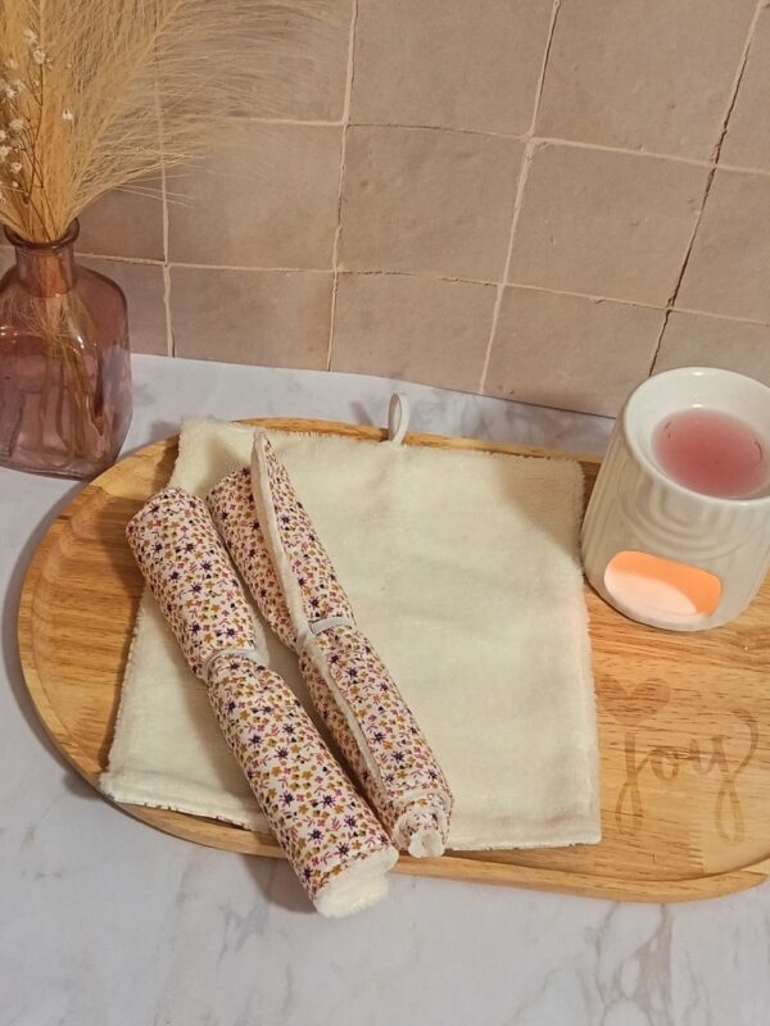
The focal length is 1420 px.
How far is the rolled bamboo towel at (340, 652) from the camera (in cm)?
73.3
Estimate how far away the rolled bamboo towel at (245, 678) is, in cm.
71.0
